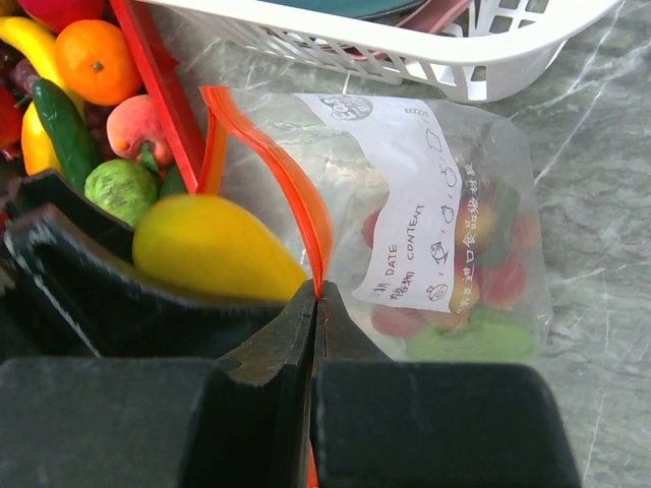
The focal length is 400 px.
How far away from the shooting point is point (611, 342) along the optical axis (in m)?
0.318

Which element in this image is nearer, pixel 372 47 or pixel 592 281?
pixel 372 47

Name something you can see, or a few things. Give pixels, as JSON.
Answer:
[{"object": "zip-top bag", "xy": [437, 253]}]

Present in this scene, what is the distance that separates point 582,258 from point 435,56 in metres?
0.222

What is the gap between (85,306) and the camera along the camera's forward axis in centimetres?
11.2

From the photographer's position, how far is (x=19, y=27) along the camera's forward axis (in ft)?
1.329

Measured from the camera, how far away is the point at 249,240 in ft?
0.519

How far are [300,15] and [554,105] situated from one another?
22.8cm

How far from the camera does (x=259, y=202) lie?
41.9 cm

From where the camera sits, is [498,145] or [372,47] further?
[498,145]

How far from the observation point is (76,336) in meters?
0.113

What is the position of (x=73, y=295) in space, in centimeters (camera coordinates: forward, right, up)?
(11.0, -7.2, -1.5)

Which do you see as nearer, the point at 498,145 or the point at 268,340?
the point at 268,340

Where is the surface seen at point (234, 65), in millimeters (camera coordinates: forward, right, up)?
(428, -106, 190)

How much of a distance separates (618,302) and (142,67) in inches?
18.12

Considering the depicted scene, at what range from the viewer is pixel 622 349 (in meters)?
0.316

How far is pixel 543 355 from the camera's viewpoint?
1.096 feet

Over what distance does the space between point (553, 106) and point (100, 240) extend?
34.5cm
